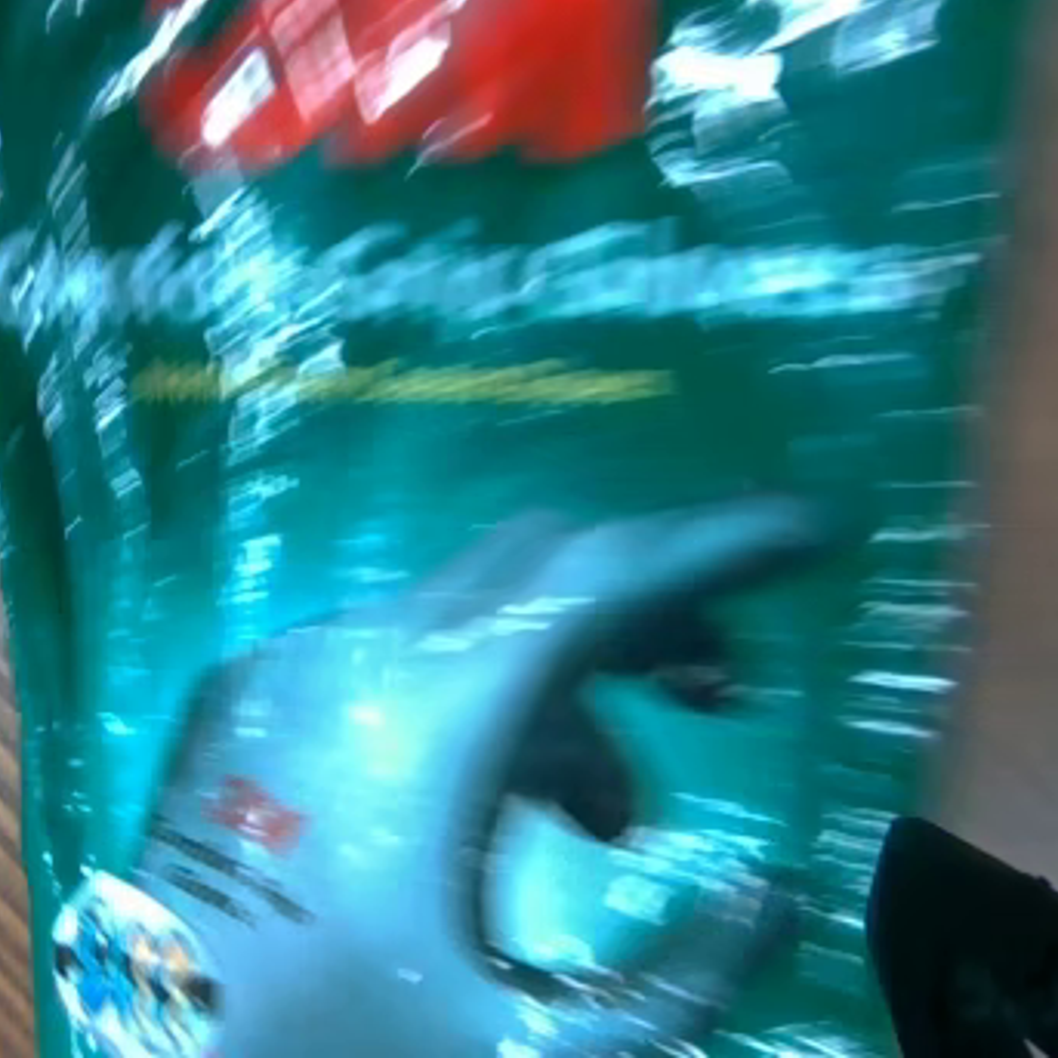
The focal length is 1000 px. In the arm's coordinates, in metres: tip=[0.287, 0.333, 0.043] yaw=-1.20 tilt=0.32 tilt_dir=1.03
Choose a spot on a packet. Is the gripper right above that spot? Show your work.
Packet: pixel (476, 242)
Where the gripper would land: (445, 715)
Error right in the picture ≈ 0.003 m
Error up in the picture ≈ 0.060 m
Picture right, in the arm's axes = (cos(yaw), sin(yaw)) = (cos(-1.20), sin(-1.20)) = (0.362, -0.932)
Picture up, in the arm's axes = (-sin(yaw), cos(yaw)) = (0.932, 0.362)
Move = error right × picture right + error up × picture up = 0.003 × (0.362, -0.932) + 0.060 × (0.932, 0.362) = (0.057, 0.019) m
Goal = tip + move = (0.287, 0.333) + (0.057, 0.019) = (0.344, 0.352) m
Length of the move = √(0.057² + 0.019²) = 0.060 m
Lined up (within 0.02 m)? 0.060 ≥ 0.02, so no
